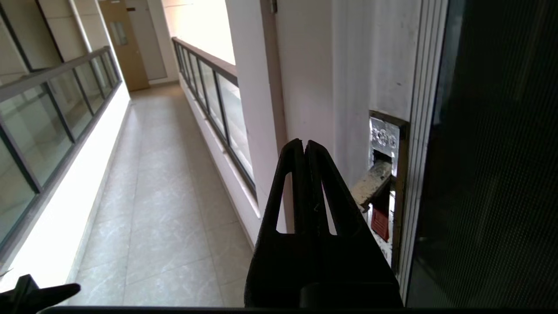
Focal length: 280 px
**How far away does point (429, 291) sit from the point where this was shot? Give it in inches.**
17 in

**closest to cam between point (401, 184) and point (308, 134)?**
point (401, 184)

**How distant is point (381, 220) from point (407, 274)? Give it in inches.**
4 in

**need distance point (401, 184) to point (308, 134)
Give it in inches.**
12 in

